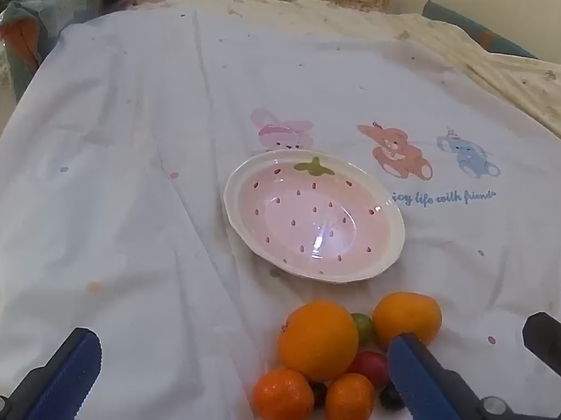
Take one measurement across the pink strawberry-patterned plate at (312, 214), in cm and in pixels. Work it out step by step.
Actual span ~ 20.1 cm
Edge pixels: (231, 174), (397, 257)
Span in the image = sqrt((397 - 231)**2 + (257 - 174)**2) = 186 px
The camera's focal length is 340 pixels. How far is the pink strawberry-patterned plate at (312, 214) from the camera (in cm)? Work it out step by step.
Distance = focal length * actual span / span in the image = 340 * 20.1 / 186 = 36.7 cm
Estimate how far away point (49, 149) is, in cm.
36.3
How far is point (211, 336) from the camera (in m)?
0.256
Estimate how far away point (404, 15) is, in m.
1.097
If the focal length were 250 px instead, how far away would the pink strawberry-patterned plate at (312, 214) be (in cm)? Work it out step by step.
Distance = focal length * actual span / span in the image = 250 * 20.1 / 186 = 27.0 cm
